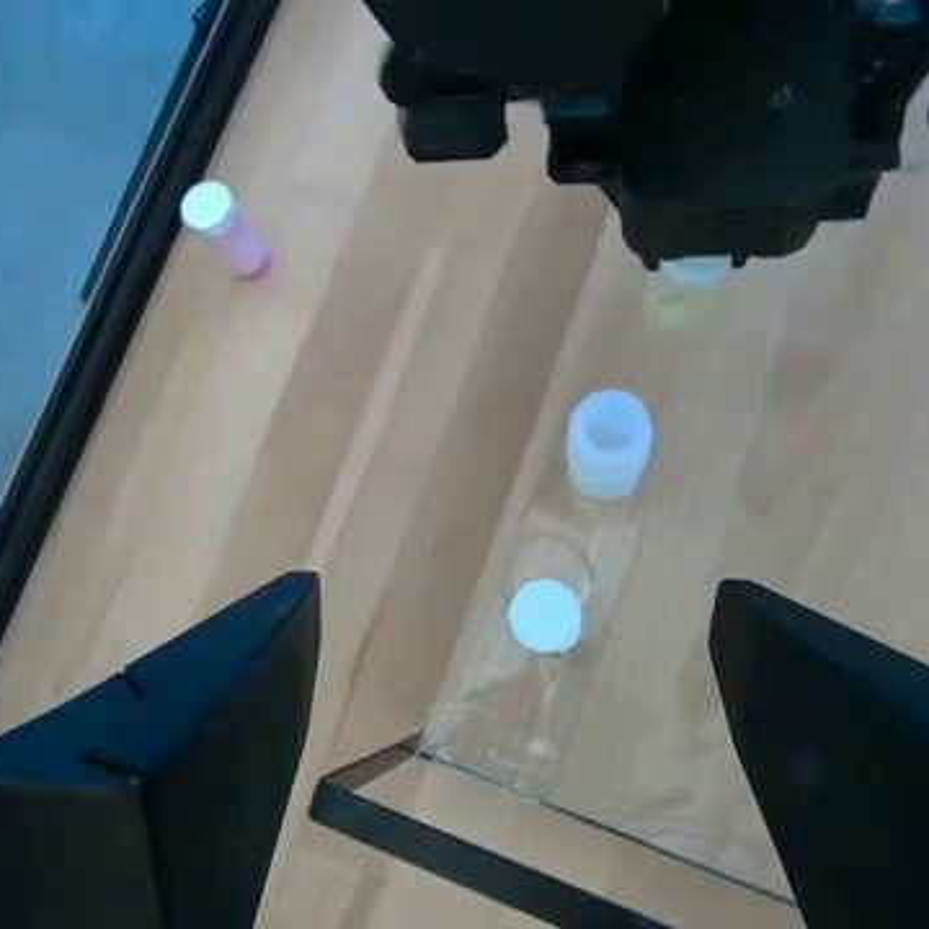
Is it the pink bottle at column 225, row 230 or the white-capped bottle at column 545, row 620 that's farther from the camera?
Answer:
pink bottle
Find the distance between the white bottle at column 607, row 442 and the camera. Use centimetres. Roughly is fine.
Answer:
32
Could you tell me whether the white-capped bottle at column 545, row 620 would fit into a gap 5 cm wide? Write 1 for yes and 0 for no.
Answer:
1
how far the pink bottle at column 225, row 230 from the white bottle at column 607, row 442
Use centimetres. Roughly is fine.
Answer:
24
